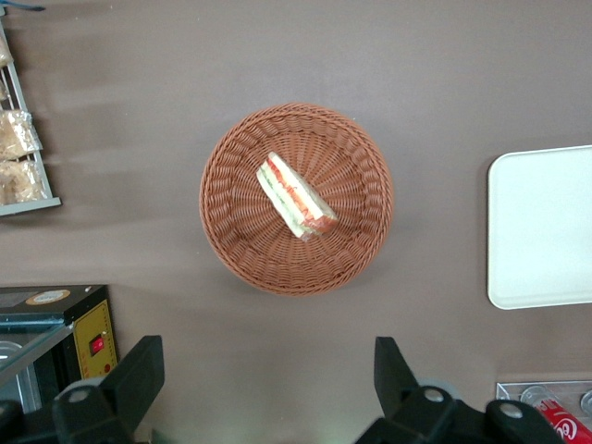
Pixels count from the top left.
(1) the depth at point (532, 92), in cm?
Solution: 55.2 centimetres.
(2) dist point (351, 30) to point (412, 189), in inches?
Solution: 10.3 inches.
